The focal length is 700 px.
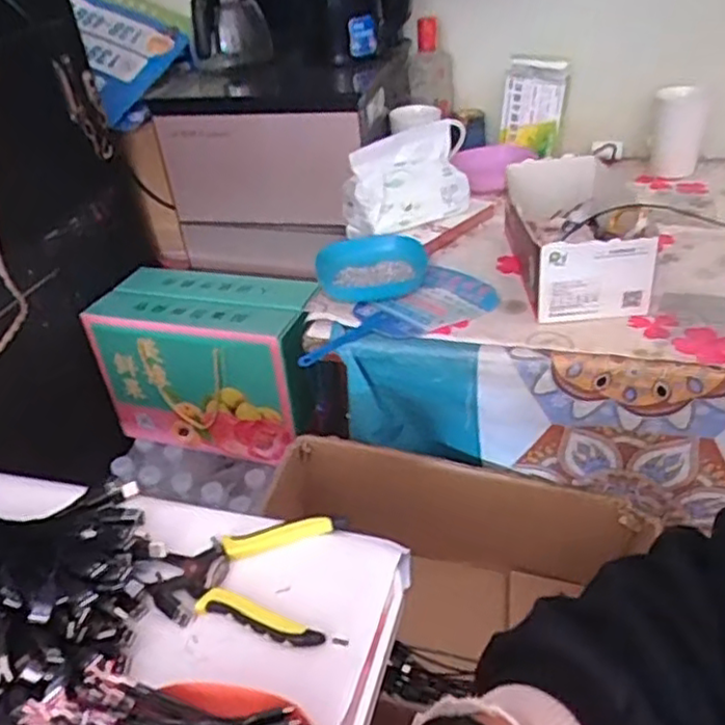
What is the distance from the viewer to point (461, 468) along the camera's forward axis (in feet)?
2.688

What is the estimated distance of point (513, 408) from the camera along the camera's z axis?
0.764 metres

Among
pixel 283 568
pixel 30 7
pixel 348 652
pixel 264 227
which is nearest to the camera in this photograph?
pixel 348 652

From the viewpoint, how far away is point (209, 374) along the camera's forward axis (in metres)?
1.006

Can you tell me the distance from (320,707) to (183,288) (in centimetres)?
73.4

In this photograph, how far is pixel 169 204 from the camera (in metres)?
1.087

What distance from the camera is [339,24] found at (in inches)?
38.94

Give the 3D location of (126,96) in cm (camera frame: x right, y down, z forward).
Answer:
(-36.7, -41.4, 109.0)

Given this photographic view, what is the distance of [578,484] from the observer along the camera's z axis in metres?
0.806

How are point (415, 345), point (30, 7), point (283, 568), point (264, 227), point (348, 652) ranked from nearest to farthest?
point (348, 652) → point (283, 568) → point (415, 345) → point (30, 7) → point (264, 227)

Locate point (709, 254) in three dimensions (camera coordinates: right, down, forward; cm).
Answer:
(42.5, -13.2, 85.9)

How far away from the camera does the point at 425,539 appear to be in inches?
34.99

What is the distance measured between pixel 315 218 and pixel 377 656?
68.7 centimetres

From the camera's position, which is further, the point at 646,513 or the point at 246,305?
the point at 246,305

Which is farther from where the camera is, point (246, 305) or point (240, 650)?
point (246, 305)

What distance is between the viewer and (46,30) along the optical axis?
891 mm

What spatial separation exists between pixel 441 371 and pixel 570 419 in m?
0.147

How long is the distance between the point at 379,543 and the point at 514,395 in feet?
0.847

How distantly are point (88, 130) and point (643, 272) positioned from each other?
763 mm

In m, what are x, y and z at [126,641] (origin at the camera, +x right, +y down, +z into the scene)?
(-0.169, 0.199, 0.501)

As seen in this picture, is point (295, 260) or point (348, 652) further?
point (295, 260)

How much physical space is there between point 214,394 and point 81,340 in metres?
0.211

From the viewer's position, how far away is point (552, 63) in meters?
1.040
